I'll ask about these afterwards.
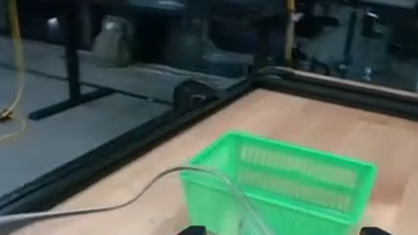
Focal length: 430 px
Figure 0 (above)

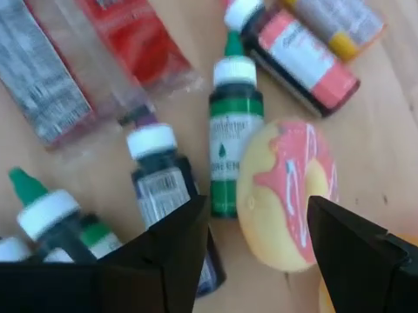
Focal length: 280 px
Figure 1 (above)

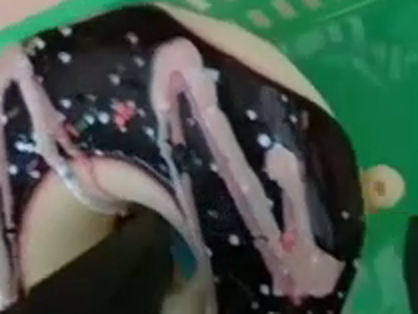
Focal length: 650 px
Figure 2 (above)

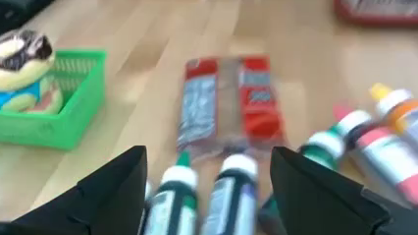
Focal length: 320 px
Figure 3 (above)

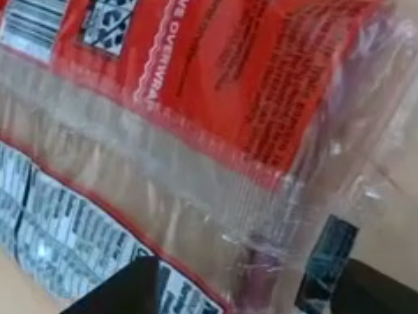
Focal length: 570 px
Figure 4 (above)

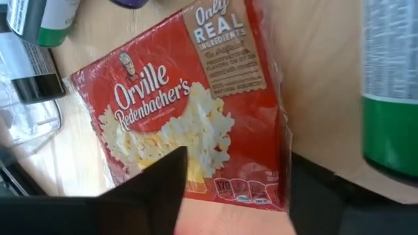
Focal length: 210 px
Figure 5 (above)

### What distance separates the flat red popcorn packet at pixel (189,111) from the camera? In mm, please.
roughly 114 mm

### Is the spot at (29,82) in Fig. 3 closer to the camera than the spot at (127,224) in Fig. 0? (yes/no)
yes

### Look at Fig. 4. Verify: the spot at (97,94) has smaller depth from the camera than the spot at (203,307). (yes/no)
no

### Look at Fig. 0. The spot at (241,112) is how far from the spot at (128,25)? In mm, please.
roughly 3658 mm

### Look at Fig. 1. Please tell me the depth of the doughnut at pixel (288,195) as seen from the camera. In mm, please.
roughly 137 mm

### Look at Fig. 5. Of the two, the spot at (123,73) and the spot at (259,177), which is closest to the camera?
the spot at (259,177)

